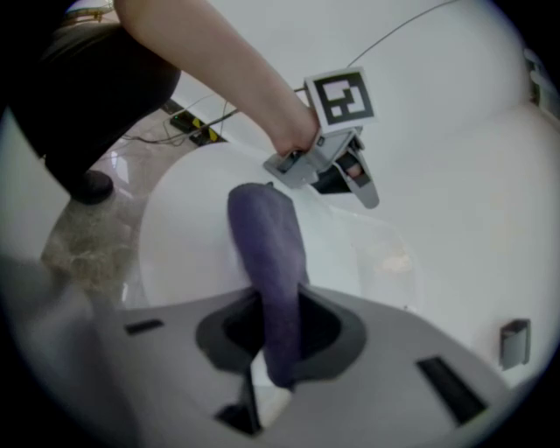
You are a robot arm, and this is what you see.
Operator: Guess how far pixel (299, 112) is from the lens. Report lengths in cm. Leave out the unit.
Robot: 11.9
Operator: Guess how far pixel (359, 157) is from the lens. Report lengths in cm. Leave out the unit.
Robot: 13.8
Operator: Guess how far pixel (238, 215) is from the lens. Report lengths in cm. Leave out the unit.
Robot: 10.2
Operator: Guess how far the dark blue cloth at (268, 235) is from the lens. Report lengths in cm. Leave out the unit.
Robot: 10.0
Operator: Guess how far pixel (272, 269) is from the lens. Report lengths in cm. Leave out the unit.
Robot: 9.5
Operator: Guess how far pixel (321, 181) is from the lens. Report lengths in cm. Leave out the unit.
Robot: 22.2
